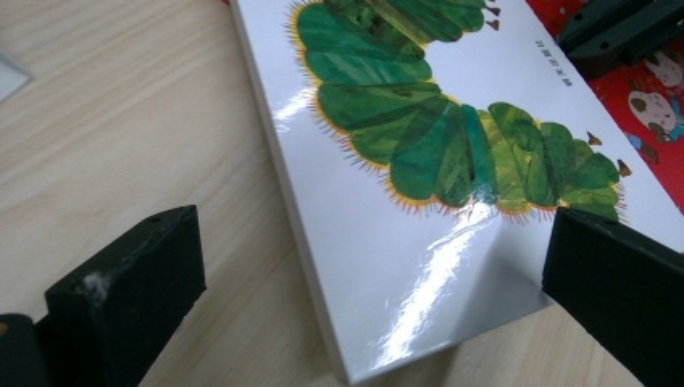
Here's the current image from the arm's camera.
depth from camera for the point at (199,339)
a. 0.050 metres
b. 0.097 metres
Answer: b
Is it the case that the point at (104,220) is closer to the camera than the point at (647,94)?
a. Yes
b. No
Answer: a
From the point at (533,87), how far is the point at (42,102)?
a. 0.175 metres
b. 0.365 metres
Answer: a
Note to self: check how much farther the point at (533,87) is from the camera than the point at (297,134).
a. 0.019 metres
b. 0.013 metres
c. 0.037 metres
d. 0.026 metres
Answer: c
